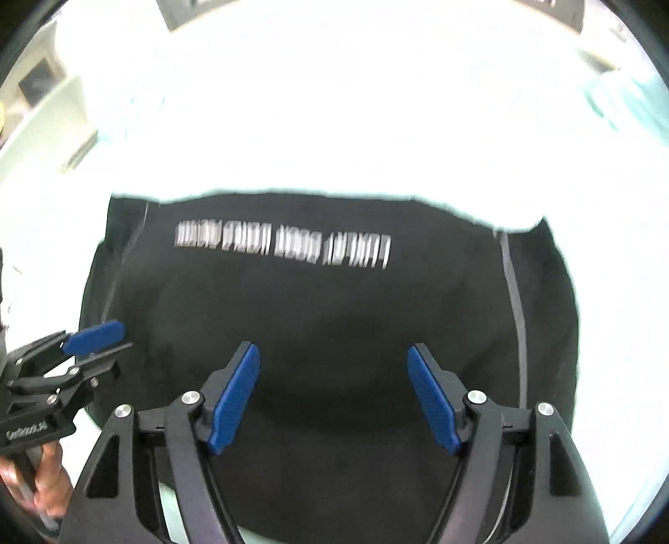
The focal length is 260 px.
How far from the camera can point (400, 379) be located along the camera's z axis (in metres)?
0.16

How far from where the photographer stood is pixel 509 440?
5.9cm

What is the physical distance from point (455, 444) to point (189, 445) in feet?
0.25

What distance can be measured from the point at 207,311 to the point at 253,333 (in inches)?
1.59

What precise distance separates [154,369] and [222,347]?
0.07 meters

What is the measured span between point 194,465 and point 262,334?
0.12 meters

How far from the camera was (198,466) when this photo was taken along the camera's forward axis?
1.69 inches

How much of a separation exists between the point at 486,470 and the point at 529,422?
0.117ft

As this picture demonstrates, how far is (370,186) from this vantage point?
249mm

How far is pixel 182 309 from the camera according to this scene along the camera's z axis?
0.559ft

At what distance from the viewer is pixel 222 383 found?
0.08 metres

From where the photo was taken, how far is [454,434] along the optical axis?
6.1 centimetres

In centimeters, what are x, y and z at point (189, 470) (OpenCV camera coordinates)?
(-3.5, 4.6, 4.1)

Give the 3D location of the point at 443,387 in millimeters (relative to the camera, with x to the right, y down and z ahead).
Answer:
(39, 39, 79)

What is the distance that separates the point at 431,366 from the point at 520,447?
0.167ft

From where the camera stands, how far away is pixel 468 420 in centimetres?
6.5

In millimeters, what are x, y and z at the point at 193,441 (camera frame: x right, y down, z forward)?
(-38, 44, 51)

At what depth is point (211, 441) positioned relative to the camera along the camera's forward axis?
5.7 cm
